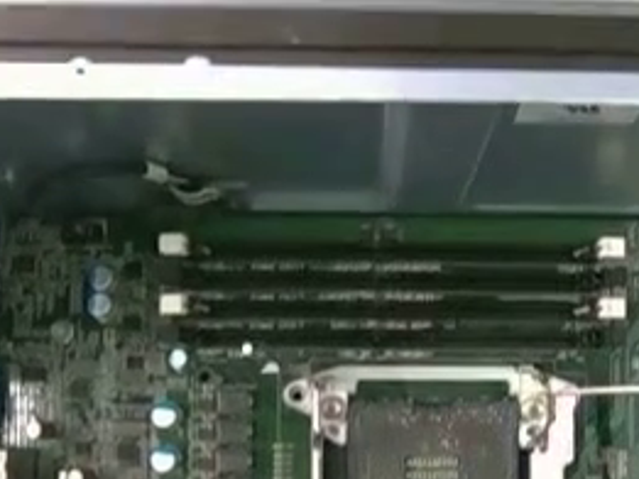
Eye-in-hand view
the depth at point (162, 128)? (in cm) That's 24.8 cm.
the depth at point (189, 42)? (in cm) About 20.1 cm.
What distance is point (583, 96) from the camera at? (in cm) Roughly 19.6 cm.
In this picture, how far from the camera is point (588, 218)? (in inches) About 13.4 in.
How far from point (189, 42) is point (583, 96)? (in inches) Close to 3.1 in.
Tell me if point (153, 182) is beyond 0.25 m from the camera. yes
